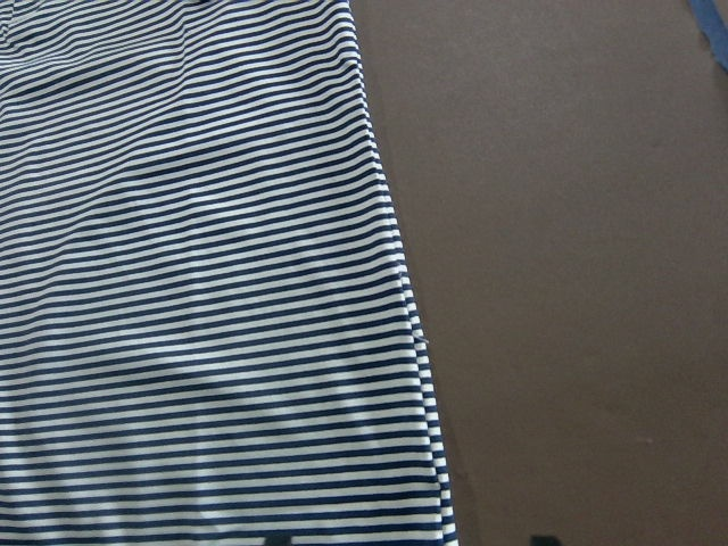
<question>Estimate the real-world distance between pixel column 340, row 397 and pixel column 294, row 454. (in centimeters)</question>
<answer>roughly 3.5 centimeters</answer>
<question>Where along the depth axis is pixel column 628, row 520, counting from the camera, in centimeters?</question>
<answer>roughly 20.4 centimeters</answer>
<question>What distance is pixel column 573, row 40 from the camera at, in centimeters?</question>
<answer>roughly 25.9 centimeters</answer>
<question>What's farther from the viewpoint: pixel column 294, row 454 or pixel column 63, row 66?</question>
<answer>pixel column 63, row 66</answer>
<question>Depth to pixel column 340, row 397, please. (in centimeters)</question>
<answer>roughly 24.5 centimeters</answer>
<question>I'd like the distance from the camera to pixel column 519, row 224. (in centimeters)</question>
<answer>roughly 24.5 centimeters</answer>
<question>Work out how far pixel column 424, row 478 is from the camera's viewpoint. (in centimeters)</question>
<answer>roughly 22.4 centimeters</answer>
